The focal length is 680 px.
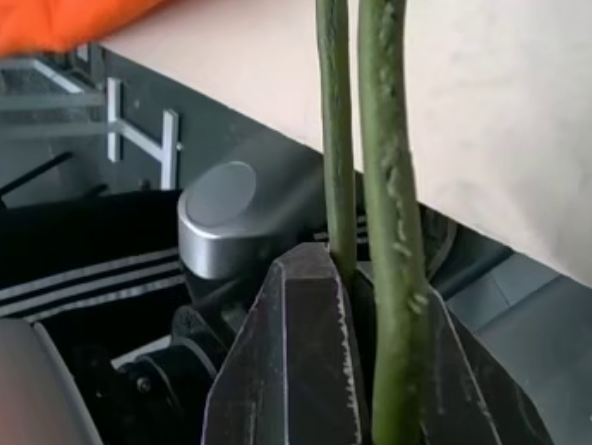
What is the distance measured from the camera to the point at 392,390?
0.061 m

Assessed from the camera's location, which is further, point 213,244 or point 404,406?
point 213,244

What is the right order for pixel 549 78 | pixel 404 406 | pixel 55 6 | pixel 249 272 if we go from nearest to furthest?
pixel 404 406
pixel 549 78
pixel 55 6
pixel 249 272

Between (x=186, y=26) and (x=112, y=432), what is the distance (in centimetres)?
18.3

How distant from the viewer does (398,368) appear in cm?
6.1

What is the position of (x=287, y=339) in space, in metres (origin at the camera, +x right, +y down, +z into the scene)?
(-0.001, 0.012, 0.068)

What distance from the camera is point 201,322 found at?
1.247 feet

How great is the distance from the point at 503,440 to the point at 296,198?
1.240ft

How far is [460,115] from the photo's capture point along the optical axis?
14.4cm

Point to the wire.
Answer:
(393,74)

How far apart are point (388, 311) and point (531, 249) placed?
8.1 cm

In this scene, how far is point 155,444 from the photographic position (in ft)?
1.024

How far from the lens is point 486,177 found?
14.2 cm

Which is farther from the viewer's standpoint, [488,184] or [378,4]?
[488,184]

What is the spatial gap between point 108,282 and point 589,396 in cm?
63.1

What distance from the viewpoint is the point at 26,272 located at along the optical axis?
0.775m

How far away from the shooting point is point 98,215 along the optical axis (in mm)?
857

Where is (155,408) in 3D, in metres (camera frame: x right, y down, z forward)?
(-0.067, 0.089, 0.325)
